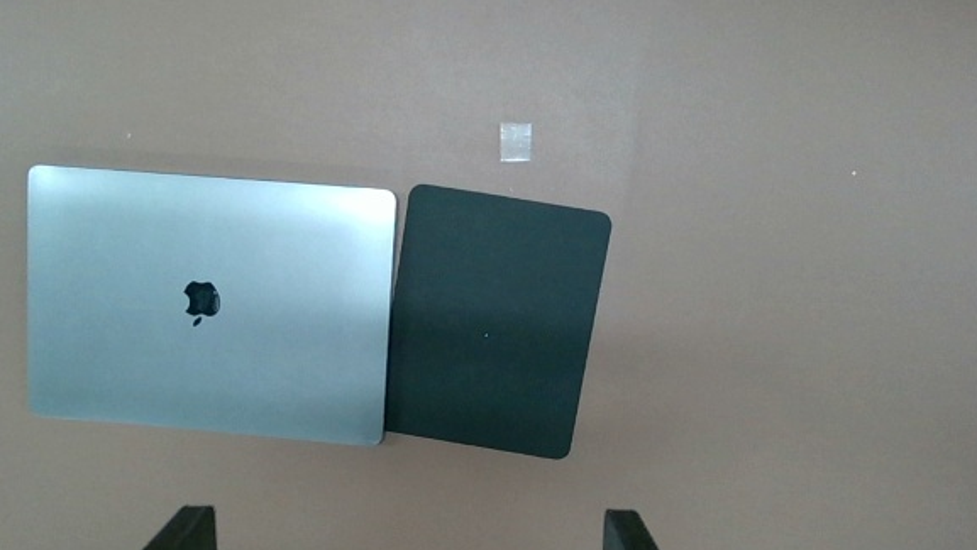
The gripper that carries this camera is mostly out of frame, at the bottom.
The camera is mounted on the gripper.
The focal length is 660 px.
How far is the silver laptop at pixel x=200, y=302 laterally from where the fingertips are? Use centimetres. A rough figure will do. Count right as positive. -20
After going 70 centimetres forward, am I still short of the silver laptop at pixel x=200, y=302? no
